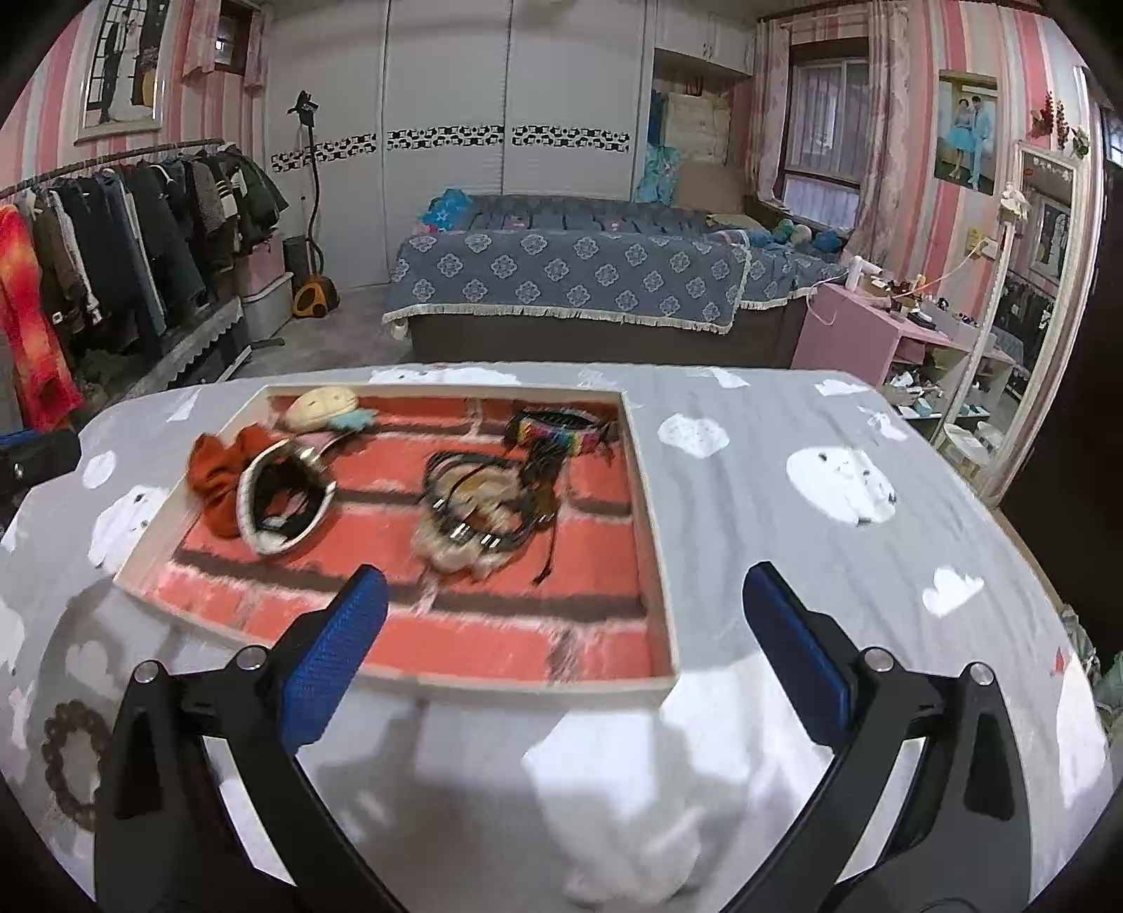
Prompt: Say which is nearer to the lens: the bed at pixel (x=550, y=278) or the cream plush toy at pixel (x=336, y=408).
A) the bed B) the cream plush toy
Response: B

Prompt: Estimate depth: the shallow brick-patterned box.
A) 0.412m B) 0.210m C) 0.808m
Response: B

